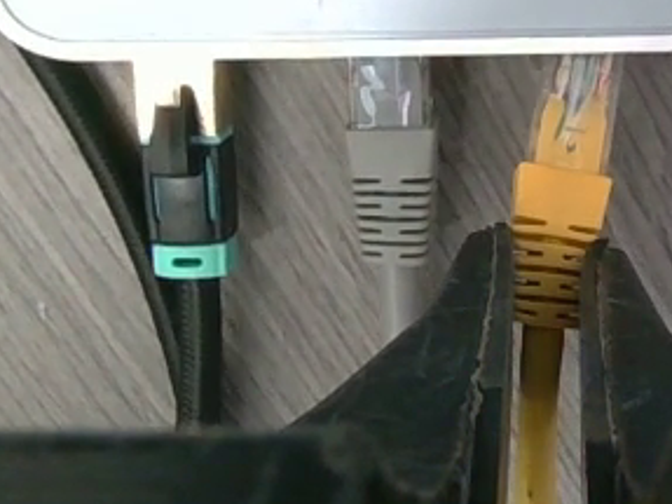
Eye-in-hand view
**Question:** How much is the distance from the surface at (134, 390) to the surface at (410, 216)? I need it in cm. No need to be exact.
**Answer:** Around 6cm

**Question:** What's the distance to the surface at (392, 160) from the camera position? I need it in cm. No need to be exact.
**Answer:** Around 16cm

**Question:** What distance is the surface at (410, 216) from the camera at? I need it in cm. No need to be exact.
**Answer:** Around 17cm

